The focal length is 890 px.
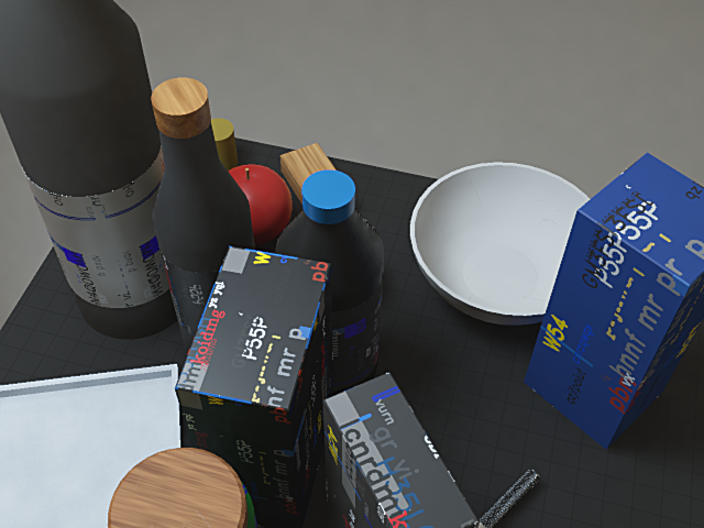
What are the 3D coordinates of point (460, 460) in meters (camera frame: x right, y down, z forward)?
(0.072, 0.131, 0.597)

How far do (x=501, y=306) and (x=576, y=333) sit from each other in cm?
12.0

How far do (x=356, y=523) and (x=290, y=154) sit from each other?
1.176ft

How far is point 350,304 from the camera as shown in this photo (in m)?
0.537

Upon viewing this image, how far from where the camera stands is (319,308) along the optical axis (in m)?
0.479

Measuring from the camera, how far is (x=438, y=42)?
2.155 meters

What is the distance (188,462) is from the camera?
0.435 m

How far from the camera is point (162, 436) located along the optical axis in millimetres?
603

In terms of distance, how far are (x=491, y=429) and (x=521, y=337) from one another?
0.267 ft

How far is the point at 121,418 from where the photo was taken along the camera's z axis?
2.005 feet

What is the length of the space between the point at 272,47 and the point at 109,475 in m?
1.687

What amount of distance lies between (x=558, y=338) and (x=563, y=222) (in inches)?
5.84

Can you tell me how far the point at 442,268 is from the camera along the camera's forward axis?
68.4 cm

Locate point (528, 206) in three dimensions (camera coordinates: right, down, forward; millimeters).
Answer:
(139, -46, 706)

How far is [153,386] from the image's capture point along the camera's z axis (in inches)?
24.67

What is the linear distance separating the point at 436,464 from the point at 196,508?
11.5 cm

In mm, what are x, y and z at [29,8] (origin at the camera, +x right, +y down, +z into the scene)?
(-165, -131, 453)

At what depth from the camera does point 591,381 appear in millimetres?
571
